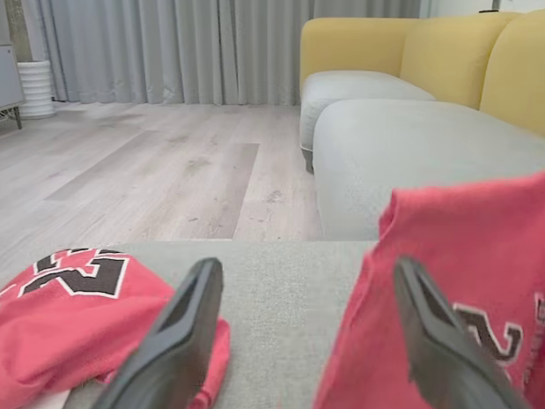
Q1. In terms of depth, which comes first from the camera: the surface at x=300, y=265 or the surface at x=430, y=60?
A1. surface at x=300, y=265

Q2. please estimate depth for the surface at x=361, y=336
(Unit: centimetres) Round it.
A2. 14

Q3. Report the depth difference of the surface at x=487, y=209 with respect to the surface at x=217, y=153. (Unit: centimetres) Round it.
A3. -207

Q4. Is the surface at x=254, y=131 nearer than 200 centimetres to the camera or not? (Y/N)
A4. N

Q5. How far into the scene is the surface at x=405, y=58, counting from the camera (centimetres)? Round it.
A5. 261

